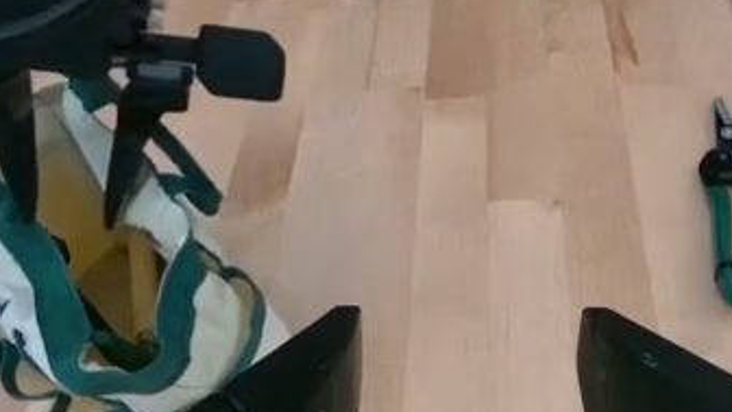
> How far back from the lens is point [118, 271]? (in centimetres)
35.3 centimetres.
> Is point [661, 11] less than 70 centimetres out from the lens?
Yep.
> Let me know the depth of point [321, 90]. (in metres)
0.572 metres.
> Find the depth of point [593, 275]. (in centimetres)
41.8 centimetres.
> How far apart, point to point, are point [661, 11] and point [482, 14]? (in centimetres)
14.3 centimetres.
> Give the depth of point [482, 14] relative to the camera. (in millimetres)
592 millimetres.
